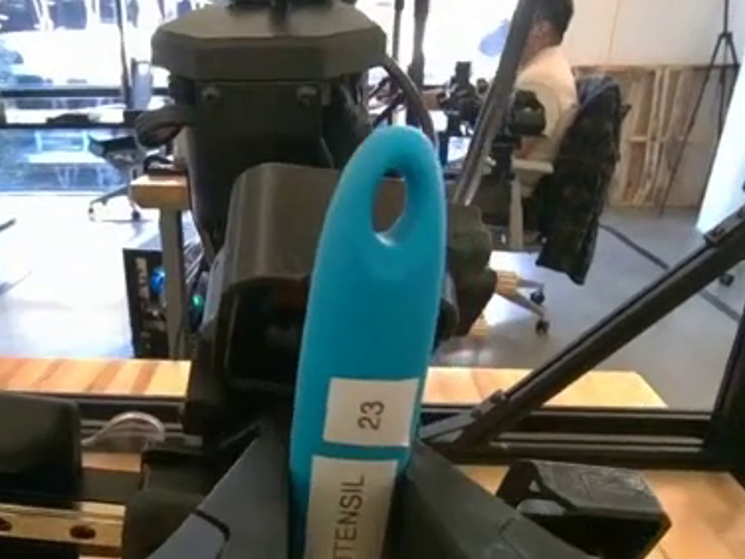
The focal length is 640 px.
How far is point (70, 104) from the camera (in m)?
4.199
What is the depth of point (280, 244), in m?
0.130
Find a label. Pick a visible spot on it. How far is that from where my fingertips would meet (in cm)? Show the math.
Where the fingertips would meet: pixel (341, 469), depth ~ 11.0 cm
Label: pixel (349, 490), depth ~ 8.6 cm
Forward = object depth - fingertip depth = 8.6 - 11.0 = -2.4 cm
Right of the fingertips ~ -0.1 cm
Down from the fingertips ~ -0.1 cm
Total distance = sqrt(forward**2 + right**2 + down**2) = sqrt((-2.4)**2 + (-0.1)**2 + (-0.1)**2) = 2.4 cm
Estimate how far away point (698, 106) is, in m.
3.902
